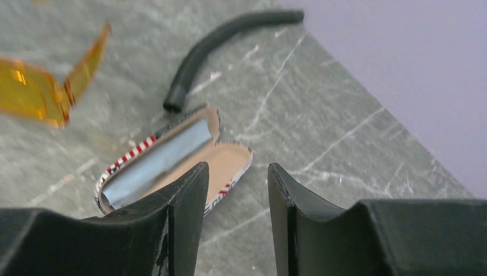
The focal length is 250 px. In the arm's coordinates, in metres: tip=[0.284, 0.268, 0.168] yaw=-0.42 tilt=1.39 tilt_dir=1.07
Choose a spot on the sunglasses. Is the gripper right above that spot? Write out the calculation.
Sunglasses: at (35, 92)
Where the gripper would land: (185, 217)
Gap right in the picture: about -0.121 m
Gap up in the picture: about 0.039 m
Picture right, in the arm's axes = (cos(yaw), sin(yaw)) = (cos(-0.42), sin(-0.42)) = (0.913, -0.408)
Picture up, in the arm's axes = (-sin(yaw), cos(yaw)) = (0.408, 0.913)
Move = gap right * picture right + gap up * picture up = -0.121 * (0.913, -0.408) + 0.039 * (0.408, 0.913) = (-0.095, 0.085) m
Goal = tip + move = (0.284, 0.268) + (-0.095, 0.085) = (0.189, 0.353) m
Length of the move = sqrt((-0.095)^2 + 0.085^2) = 0.127 m
Lined up (within 0.02 m)? 0.127 >= 0.02, so no
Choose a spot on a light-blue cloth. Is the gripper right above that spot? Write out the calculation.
Light-blue cloth: at (161, 158)
Where the gripper would land: (185, 217)
Gap right in the picture: about -0.039 m
Gap up in the picture: about 0.054 m
Picture right, in the arm's axes = (cos(yaw), sin(yaw)) = (cos(-0.42), sin(-0.42)) = (0.913, -0.408)
Picture up, in the arm's axes = (-sin(yaw), cos(yaw)) = (0.408, 0.913)
Move = gap right * picture right + gap up * picture up = -0.039 * (0.913, -0.408) + 0.054 * (0.408, 0.913) = (-0.014, 0.065) m
Goal = tip + move = (0.284, 0.268) + (-0.014, 0.065) = (0.270, 0.333) m
Length of the move = sqrt((-0.014)^2 + 0.065^2) = 0.066 m
Lined up (within 0.02 m)? 0.066 >= 0.02, so no
